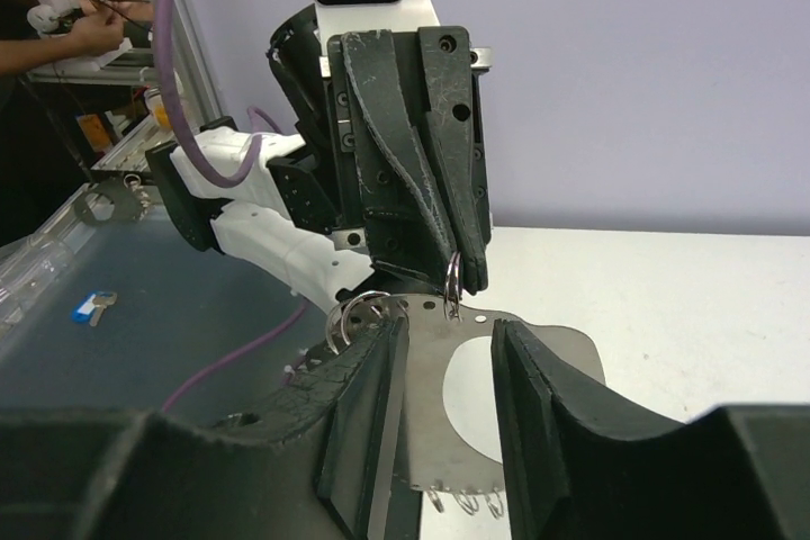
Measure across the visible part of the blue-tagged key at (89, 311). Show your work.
True size ~ 4.8 cm
Endpoints: (81, 323), (106, 291)
Size in pixels = sqrt((106 - 81)**2 + (323 - 291)**2) = 41 px
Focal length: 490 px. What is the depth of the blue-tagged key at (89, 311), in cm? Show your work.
Depth = focal length * true size / size in pixels = 490 * 4.8 / 41 = 57.4 cm
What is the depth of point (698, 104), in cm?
60.2
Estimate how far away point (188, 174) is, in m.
0.449
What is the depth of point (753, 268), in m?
0.671
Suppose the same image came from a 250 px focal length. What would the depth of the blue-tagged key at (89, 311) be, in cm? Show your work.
Depth = focal length * true size / size in pixels = 250 * 4.8 / 41 = 29.3 cm
